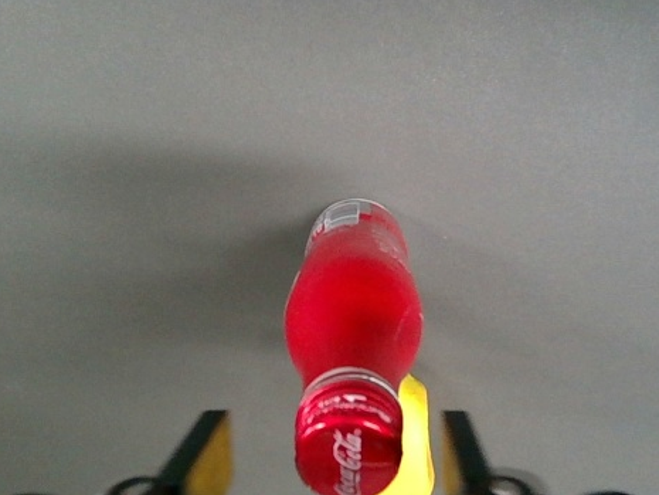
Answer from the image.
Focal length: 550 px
[request] Please compare the surface at x=624, y=122 and the coke bottle at x=352, y=332 and say which is nearer to the camera.
[reply] It's the coke bottle at x=352, y=332.
[request] Estimate the distance between the camera and the surface at x=339, y=200. Answer in inches.
[reply] The surface at x=339, y=200 sits about 11.4 inches away.
[request] What's the camera's distance to the surface at x=576, y=257? Answer in inches.
[reply] Looks like 11.6 inches.
[request] More than 8 inches between the camera and the surface at x=221, y=47? Reply YES or NO.
[reply] YES
[request] Is the surface at x=129, y=234 more than 20 inches from where the picture was taken? Reply YES or NO.
[reply] NO
[request] Camera-to-surface at x=631, y=31 range? Answer in inches.
[reply] Approximately 10.3 inches.
[request] What distance separates the surface at x=288, y=99 from the camera? Answer in inches.
[reply] About 10.9 inches.
